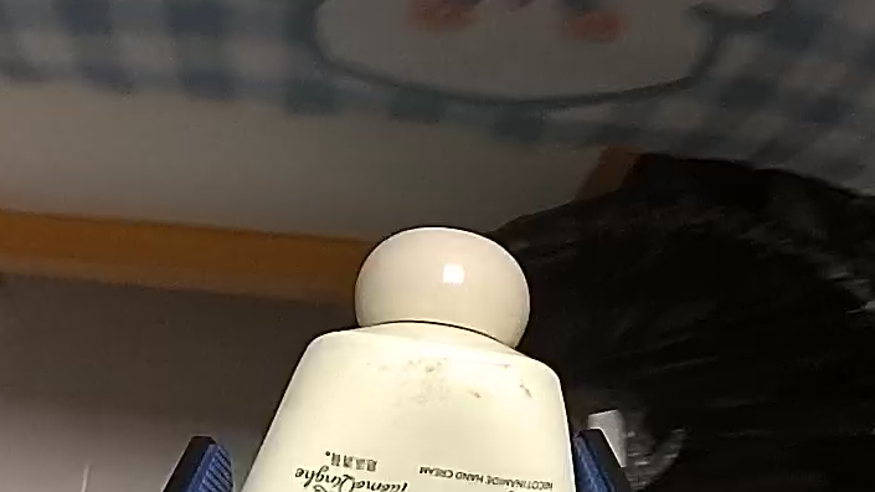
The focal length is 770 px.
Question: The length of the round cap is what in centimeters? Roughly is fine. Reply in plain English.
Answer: Looks like 3 centimetres.

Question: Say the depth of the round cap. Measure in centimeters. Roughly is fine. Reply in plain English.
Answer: It's about 12 centimetres away.

